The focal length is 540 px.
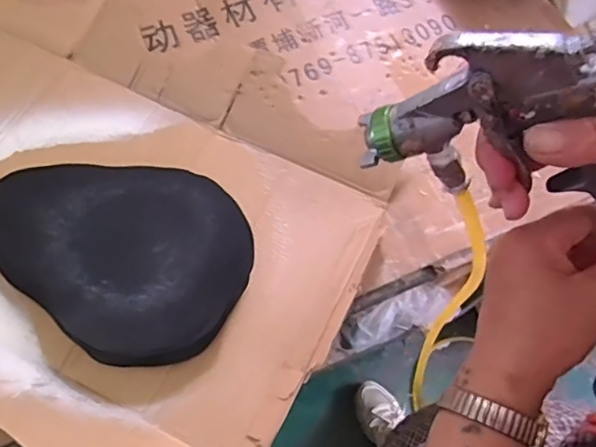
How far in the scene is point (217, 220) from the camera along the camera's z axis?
24.50 inches

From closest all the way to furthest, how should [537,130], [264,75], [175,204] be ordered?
[537,130] → [175,204] → [264,75]

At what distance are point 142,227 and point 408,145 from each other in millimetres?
400

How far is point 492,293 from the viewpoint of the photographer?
31.0 centimetres

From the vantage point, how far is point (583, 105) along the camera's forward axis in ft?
0.799

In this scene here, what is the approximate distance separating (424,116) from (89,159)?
0.528m

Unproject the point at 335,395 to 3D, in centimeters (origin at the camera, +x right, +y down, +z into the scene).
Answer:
(8.8, 40.5, 128.1)

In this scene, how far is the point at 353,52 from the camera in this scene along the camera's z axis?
784 millimetres

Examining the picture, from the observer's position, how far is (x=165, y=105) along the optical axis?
741 mm

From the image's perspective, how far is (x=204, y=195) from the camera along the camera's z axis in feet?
2.062

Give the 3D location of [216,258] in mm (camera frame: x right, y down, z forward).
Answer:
(-92, 39, 605)

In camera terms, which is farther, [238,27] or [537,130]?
[238,27]

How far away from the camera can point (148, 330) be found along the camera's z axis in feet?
1.839

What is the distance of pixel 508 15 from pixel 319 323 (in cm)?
55.4

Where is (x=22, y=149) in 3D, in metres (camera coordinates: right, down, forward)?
(-0.357, -0.096, 0.694)

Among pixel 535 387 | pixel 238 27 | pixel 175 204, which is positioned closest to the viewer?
pixel 535 387

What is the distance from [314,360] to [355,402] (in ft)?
2.411

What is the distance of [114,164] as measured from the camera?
2.220 ft

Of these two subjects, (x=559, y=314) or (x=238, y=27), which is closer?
(x=559, y=314)

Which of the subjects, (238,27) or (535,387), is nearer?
(535,387)

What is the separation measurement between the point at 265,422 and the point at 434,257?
277 millimetres

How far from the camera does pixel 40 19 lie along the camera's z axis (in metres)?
0.776

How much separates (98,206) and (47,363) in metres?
0.180
